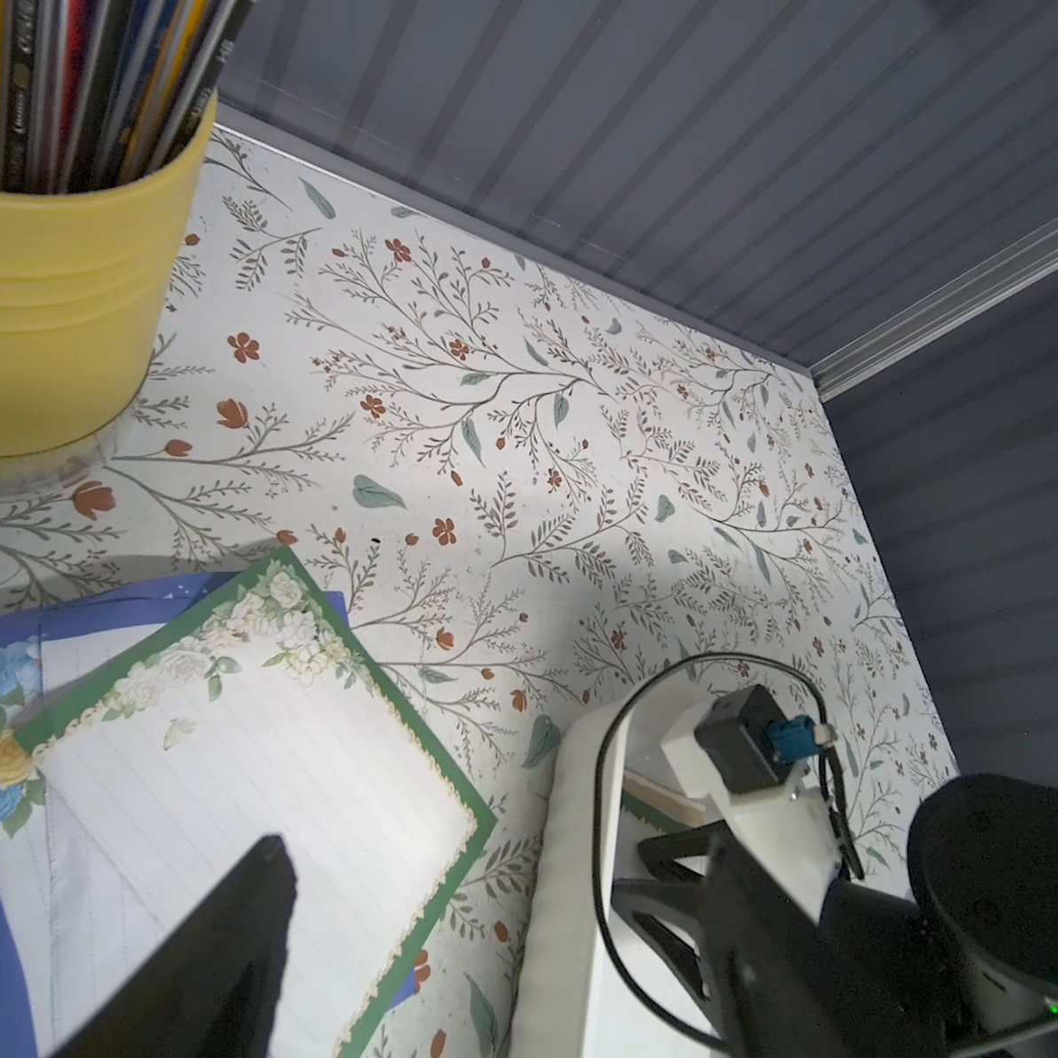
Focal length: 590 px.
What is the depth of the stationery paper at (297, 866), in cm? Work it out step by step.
Actual size ≈ 17.1 cm
Edge pixels: (129, 650), (395, 993)
Size in pixels = sqrt((395 - 129)^2 + (993 - 650)^2) = 434 px
Distance = focal length * actual size / size in pixels = 590 * 17.1 / 434 = 23.2 cm
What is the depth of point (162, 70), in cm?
14.8
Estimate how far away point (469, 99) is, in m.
0.41
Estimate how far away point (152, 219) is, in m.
0.15
